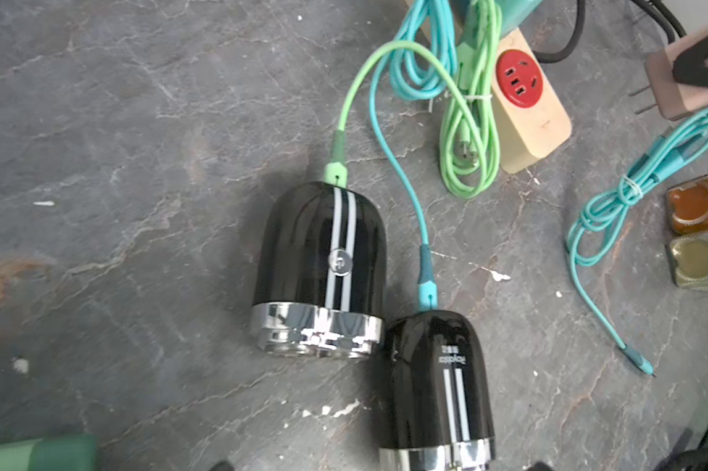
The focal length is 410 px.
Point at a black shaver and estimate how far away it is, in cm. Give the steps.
Location: (322, 259)
Opposite edges: (316, 355), (322, 183)
Span in pixels = √((322 - 316)² + (355 - 183)²) = 172 px
Physical span ≈ 6.6 cm
Depth = focal length × physical span / span in pixels = 410 × 6.6 / 172 = 15.7 cm
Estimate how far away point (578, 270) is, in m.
0.30
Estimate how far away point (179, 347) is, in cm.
16.0
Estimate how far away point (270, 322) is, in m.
0.15
